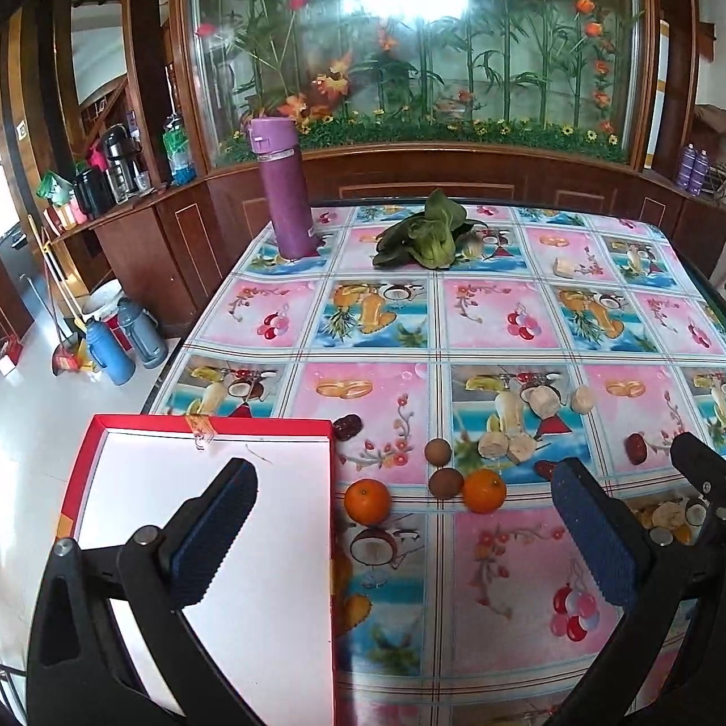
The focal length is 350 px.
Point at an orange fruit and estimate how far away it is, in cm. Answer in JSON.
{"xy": [367, 499], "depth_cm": 22.6}
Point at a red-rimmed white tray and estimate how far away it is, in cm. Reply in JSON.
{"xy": [263, 617], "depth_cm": 18.0}
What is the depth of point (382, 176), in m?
1.154
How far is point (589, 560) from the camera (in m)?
0.074
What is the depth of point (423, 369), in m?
0.340
